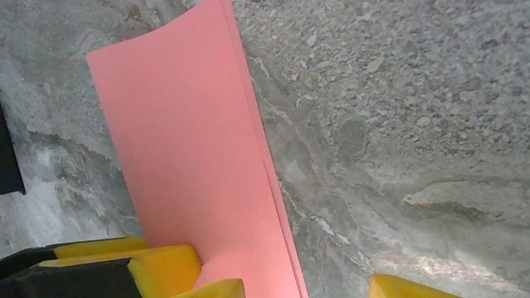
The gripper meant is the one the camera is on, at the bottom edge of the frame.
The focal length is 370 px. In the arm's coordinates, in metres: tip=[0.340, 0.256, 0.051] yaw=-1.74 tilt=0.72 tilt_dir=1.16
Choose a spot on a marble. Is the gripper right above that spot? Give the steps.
Marble: pixel (433, 109)
Going straight down, the gripper lands at: (376, 242)
Gap right in the picture ≈ 0.016 m
Gap up in the picture ≈ 0.044 m
Picture right, in the arm's axes = (cos(yaw), sin(yaw)) = (cos(-1.74), sin(-1.74)) = (-0.168, -0.986)
Picture up, in the arm's axes = (-sin(yaw), cos(yaw)) = (0.986, -0.168)
Move = gap right × picture right + gap up × picture up = 0.016 × (-0.168, -0.986) + 0.044 × (0.986, -0.168) = (0.041, -0.023) m
Target = tip + move = (0.340, 0.256) + (0.041, -0.023) = (0.381, 0.233) m
Distance to move = √(0.041² + (-0.023)²) = 0.047 m
Lined up (within 0.02 m)? 0.047 ≥ 0.02, so no
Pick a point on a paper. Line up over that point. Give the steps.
Paper: pixel (175, 90)
Going straight down, the gripper lands at: (376, 242)
Gap right in the picture ≈ -0.100 m
Gap up in the picture ≈ 0.043 m
Picture right, in the arm's axes = (cos(yaw), sin(yaw)) = (cos(-1.74), sin(-1.74)) = (-0.168, -0.986)
Picture up, in the arm's axes = (-sin(yaw), cos(yaw)) = (0.986, -0.168)
Move = gap right × picture right + gap up × picture up = -0.100 × (-0.168, -0.986) + 0.043 × (0.986, -0.168) = (0.059, 0.091) m
Target = tip + move = (0.340, 0.256) + (0.059, 0.091) = (0.399, 0.347) m
Distance to move = √(0.059² + 0.091²) = 0.108 m
Already lined up (within 0.02 m)? 0.108 ≥ 0.02, so no
